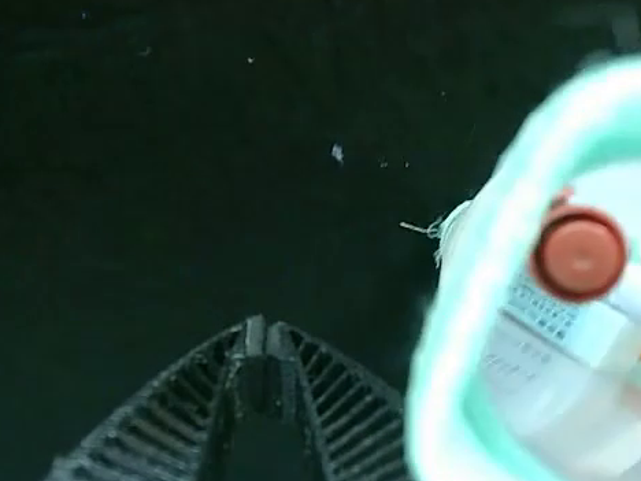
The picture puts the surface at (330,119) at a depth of 25.9 centimeters.
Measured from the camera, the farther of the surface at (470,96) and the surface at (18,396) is the surface at (18,396).
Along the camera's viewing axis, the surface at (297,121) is 26.3 centimeters out.
